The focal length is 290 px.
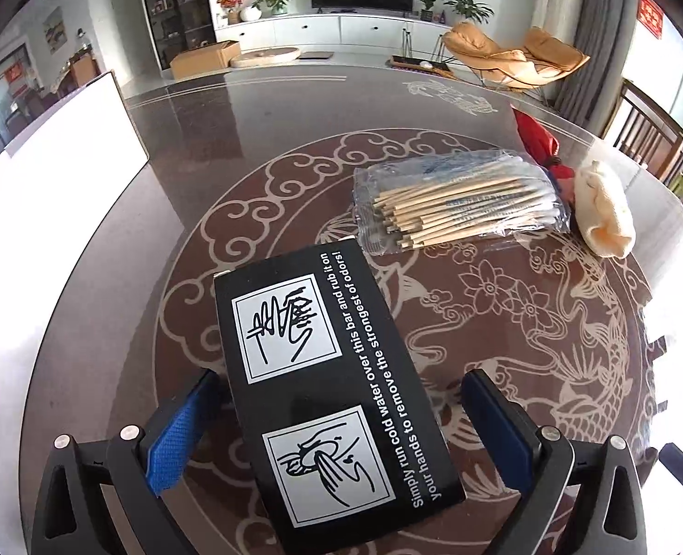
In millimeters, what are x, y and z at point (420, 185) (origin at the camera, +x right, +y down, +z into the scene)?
(45, -53, 153)

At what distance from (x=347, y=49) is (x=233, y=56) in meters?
1.03

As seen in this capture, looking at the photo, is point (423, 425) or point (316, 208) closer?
point (423, 425)

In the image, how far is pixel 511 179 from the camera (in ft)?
0.49

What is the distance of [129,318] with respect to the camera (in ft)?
0.41

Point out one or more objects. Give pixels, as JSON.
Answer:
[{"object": "white panel", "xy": [68, 164]}, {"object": "cream knitted cloth", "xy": [605, 210]}]

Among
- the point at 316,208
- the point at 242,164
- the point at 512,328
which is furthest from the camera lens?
the point at 242,164

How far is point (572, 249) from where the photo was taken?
154 mm

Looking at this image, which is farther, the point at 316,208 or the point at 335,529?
the point at 316,208

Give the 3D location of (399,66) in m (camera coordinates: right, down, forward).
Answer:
(0.430, -1.566, 1.656)

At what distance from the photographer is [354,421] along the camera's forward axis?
0.07m

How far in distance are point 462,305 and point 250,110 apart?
10.37 inches

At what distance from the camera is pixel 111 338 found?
12.0cm

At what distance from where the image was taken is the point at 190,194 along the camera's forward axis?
0.18 meters

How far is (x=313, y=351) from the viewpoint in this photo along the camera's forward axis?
0.08 metres

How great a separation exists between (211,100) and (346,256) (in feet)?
1.04

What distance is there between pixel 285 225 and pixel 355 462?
12.6cm

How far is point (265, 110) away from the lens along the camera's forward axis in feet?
0.80
